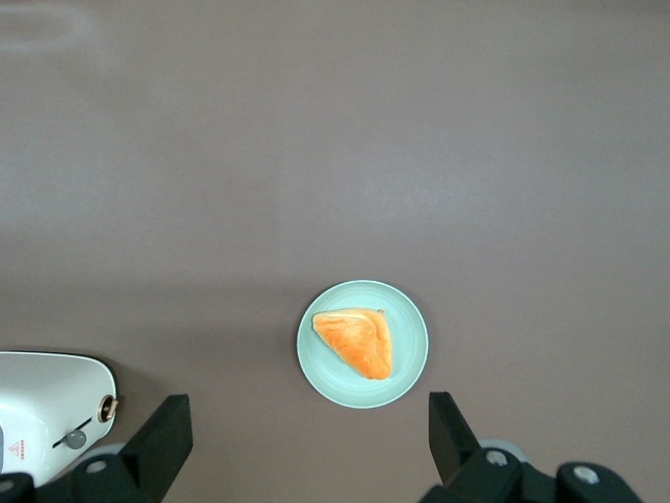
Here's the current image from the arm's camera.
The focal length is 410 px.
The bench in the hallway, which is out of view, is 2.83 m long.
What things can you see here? A plate, a pastry, part of a white appliance-like object, and black gripper fingers
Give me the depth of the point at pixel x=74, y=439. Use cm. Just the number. 51.6
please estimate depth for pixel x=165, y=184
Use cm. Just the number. 62.7
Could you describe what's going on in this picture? A pale green plate holding a golden-brown, roughly triangular pastry sits on a plain greyish surface. Part of a glossy white object with a knob on it shows at the lower left. Two black gripper fingers reach in from the bottom edge.
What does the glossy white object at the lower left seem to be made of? Its outer shell looks like smooth, shiny plastic or painted metal.
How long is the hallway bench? 2.83 m
